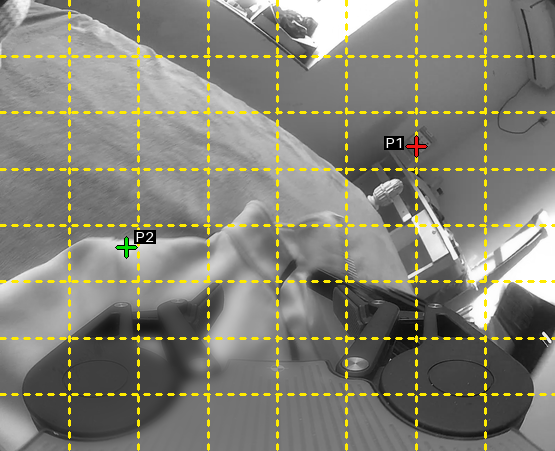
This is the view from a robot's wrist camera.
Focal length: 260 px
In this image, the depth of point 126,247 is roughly 17cm.
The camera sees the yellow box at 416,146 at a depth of 134cm.
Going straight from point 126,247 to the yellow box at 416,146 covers 159cm.
